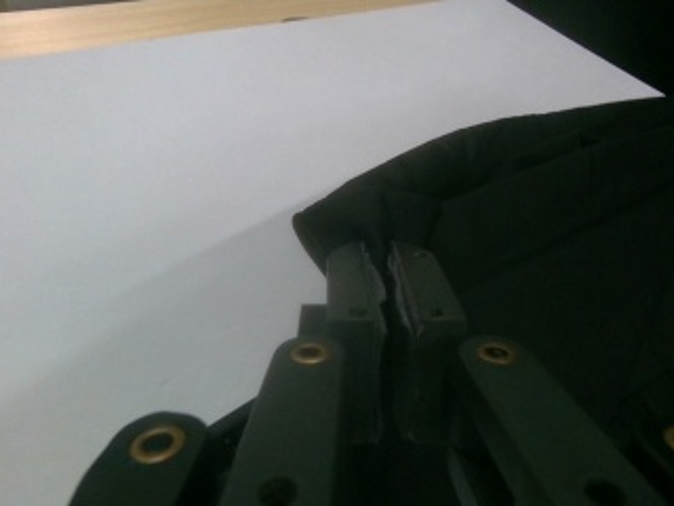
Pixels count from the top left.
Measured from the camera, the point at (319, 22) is 0.38m away.
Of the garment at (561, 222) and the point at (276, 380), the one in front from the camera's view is the point at (276, 380).
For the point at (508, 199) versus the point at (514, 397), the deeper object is the point at (508, 199).
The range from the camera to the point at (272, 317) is 0.20m.
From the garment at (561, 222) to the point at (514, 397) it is 0.16m.
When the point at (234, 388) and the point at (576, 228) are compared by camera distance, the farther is the point at (576, 228).
